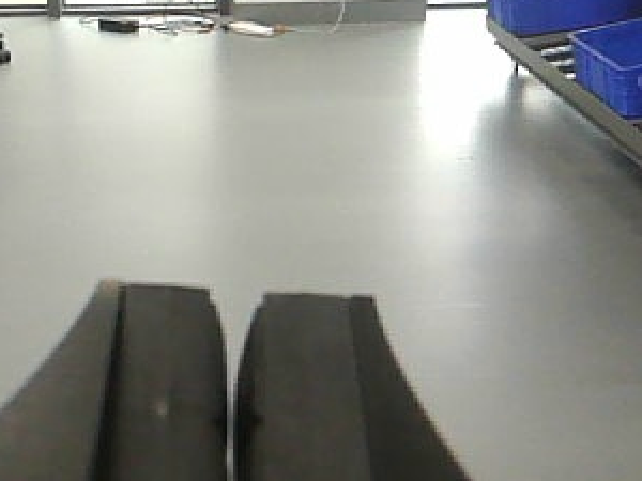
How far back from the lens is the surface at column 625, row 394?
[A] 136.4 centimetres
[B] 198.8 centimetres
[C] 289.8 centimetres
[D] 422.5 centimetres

[B]

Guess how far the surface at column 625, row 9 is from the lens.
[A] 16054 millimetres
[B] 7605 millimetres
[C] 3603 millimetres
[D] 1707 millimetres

[C]

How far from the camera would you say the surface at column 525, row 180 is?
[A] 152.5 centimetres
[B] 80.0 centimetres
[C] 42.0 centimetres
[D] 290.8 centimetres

[D]

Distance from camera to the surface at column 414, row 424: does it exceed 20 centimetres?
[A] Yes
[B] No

[B]

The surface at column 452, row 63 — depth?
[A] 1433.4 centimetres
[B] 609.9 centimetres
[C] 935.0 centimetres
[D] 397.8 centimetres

[D]

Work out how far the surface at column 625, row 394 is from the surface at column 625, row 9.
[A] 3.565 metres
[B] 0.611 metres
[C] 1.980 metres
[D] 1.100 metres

[C]

